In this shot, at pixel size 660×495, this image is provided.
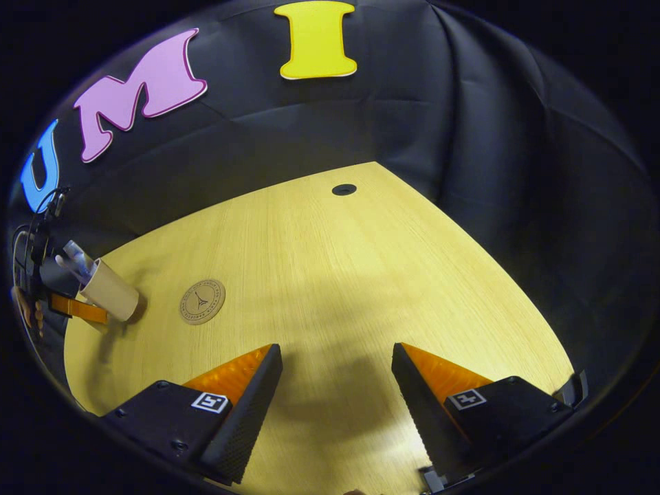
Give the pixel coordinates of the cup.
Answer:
(111, 294)

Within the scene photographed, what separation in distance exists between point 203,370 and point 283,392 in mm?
116

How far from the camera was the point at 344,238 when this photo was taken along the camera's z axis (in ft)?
1.150

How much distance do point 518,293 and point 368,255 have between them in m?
0.227

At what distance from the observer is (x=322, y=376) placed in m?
0.192

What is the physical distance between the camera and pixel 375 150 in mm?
529

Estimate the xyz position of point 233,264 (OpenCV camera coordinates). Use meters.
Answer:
(-0.165, 0.032, 0.352)

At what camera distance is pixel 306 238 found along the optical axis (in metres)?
0.367

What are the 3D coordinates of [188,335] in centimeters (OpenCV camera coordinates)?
(-20.8, 14.3, 25.0)

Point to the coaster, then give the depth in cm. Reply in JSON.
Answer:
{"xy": [202, 301], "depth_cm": 29.6}

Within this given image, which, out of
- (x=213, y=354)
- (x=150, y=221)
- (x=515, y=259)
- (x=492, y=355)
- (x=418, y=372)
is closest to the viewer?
(x=418, y=372)

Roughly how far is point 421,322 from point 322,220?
0.259 meters

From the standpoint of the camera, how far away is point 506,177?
14.39 inches

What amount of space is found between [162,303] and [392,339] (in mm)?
384

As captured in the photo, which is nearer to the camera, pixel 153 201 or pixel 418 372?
pixel 418 372

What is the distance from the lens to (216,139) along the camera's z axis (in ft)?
1.287

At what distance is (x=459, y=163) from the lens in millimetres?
450

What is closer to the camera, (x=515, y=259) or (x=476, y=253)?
(x=476, y=253)

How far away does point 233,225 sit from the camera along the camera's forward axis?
44.6cm
